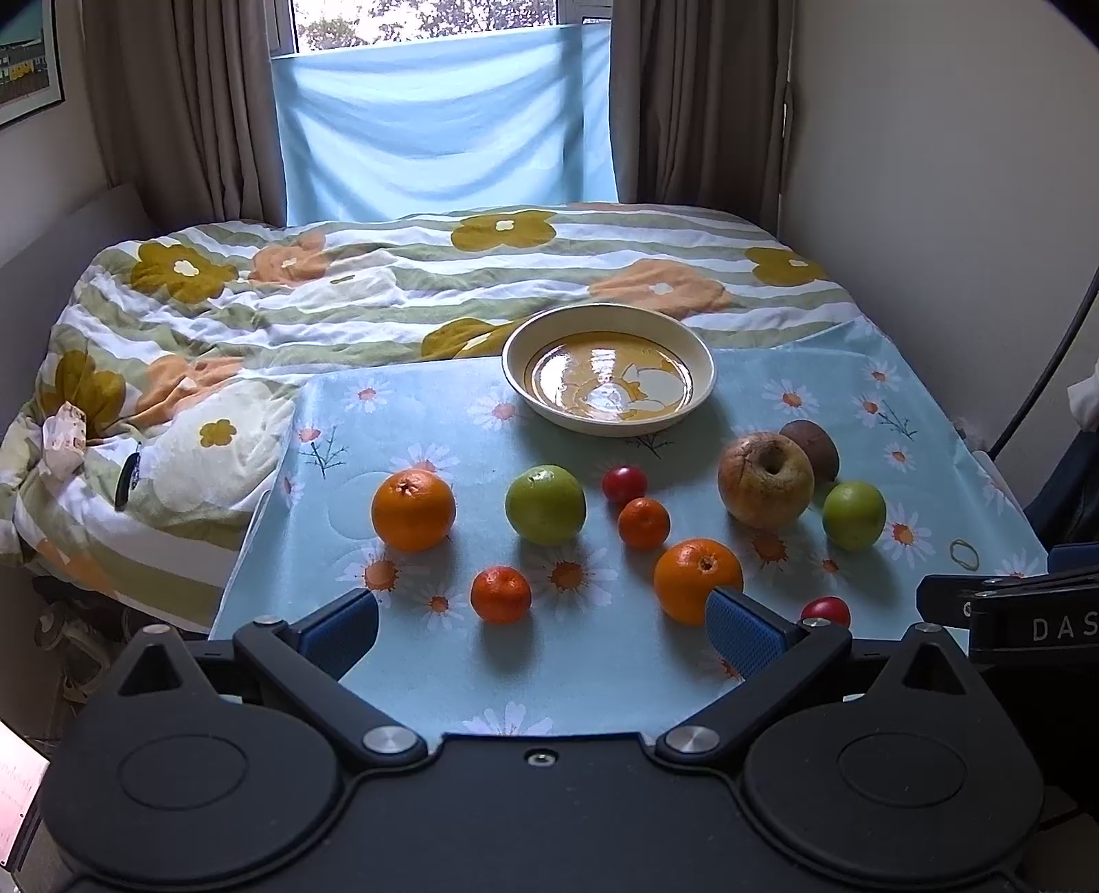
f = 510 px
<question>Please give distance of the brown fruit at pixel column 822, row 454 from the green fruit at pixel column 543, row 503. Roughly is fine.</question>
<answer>0.23 m.</answer>
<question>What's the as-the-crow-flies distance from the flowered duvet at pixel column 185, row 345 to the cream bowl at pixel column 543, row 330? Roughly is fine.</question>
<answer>0.90 m.</answer>
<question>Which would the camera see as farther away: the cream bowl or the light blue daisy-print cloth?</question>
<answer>The cream bowl.</answer>
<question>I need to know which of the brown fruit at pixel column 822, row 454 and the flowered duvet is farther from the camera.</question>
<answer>The flowered duvet.</answer>
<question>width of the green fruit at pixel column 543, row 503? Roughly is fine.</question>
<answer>0.05 m.</answer>
